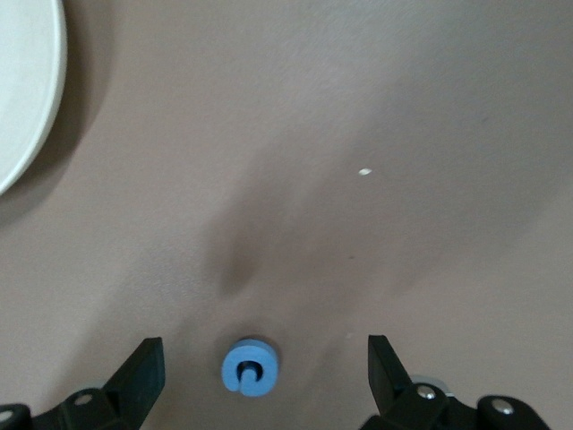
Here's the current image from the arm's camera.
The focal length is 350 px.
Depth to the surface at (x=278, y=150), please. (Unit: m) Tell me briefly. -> The camera is separated from the surface at (x=278, y=150) by 0.184 m.
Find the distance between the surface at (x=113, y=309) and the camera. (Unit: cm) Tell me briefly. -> The surface at (x=113, y=309) is at a depth of 20.1 cm.
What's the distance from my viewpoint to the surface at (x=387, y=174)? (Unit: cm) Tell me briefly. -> From where the picture was taken, the surface at (x=387, y=174) is about 18.5 cm away.
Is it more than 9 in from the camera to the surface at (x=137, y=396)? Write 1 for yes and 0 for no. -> 0
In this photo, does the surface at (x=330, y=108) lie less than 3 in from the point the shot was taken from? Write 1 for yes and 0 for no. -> 0
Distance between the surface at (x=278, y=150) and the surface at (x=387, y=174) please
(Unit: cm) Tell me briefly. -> Taking depth into account, the surface at (x=278, y=150) and the surface at (x=387, y=174) are 5.9 cm apart.
